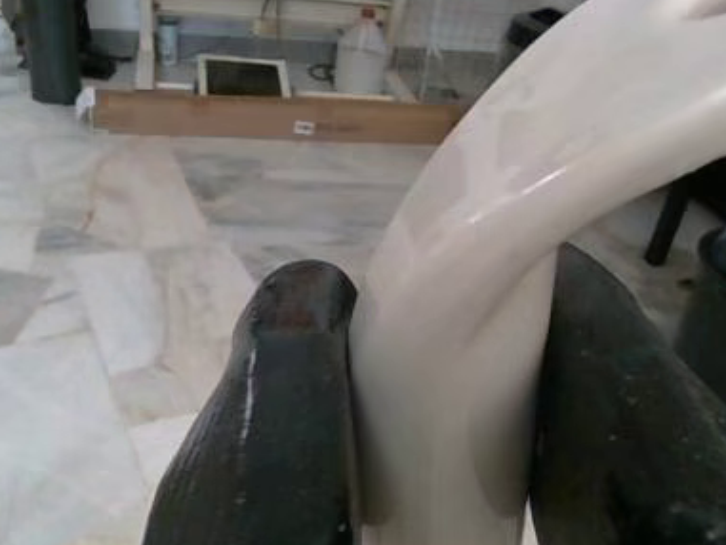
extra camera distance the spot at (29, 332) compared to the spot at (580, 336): 43.7 inches.
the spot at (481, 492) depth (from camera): 3.1 inches.
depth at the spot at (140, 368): 45.1 inches.
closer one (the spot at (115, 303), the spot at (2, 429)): The spot at (2, 429).
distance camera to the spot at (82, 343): 46.4 inches.
